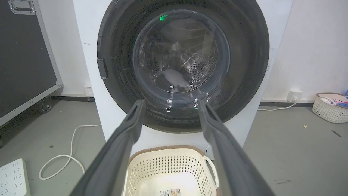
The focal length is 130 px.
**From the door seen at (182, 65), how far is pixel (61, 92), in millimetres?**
1180 millimetres

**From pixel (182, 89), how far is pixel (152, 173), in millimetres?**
389 millimetres

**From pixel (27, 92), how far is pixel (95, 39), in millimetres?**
804 millimetres

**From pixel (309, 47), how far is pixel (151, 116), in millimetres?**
1222 millimetres

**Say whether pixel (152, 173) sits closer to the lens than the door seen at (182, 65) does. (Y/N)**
N

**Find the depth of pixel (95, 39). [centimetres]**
39.2 centimetres

